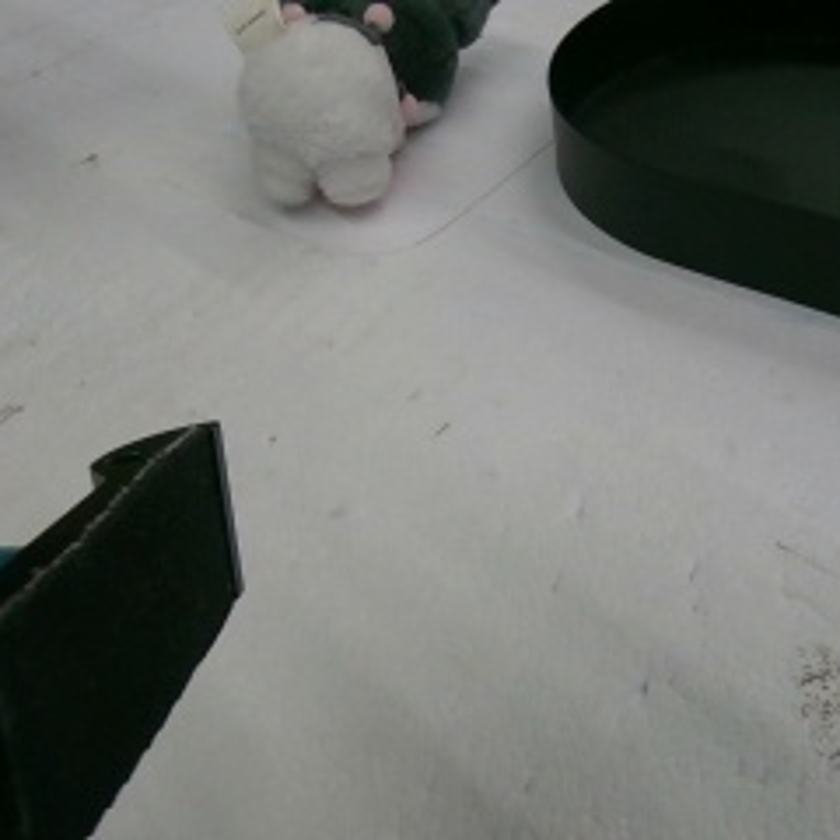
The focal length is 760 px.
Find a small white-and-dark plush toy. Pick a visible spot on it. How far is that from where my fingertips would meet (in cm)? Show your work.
Where the fingertips would meet: at (573, 463), depth ~ 11.2 cm
Small white-and-dark plush toy: at (320, 92), depth ~ 22.7 cm
Forward = object depth - fingertip depth = 22.7 - 11.2 = 11.5 cm
Right of the fingertips ~ -6.7 cm
Down from the fingertips ~ -10.4 cm
Distance = sqrt(forward**2 + right**2 + down**2) = sqrt(11.5**2 + (-6.7)**2 + (-10.4)**2) = 16.9 cm
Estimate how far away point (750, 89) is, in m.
0.28
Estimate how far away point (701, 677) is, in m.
0.14
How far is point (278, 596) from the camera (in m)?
0.17
